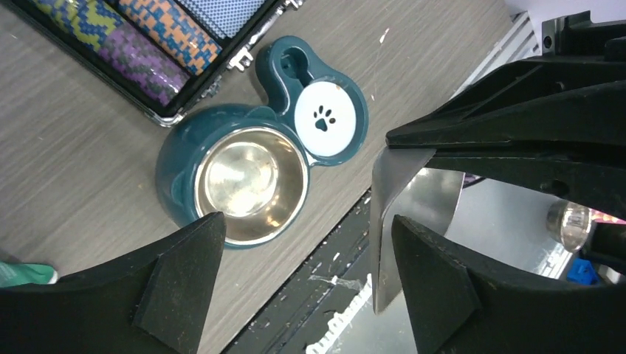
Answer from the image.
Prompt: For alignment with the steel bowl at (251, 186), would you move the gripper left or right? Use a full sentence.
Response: For alignment with the steel bowl at (251, 186), the direction of travel is left.

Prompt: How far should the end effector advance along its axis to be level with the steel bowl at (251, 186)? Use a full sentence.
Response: For the fingertips to be even with the steel bowl at (251, 186), the arm must advance 13.5 cm.

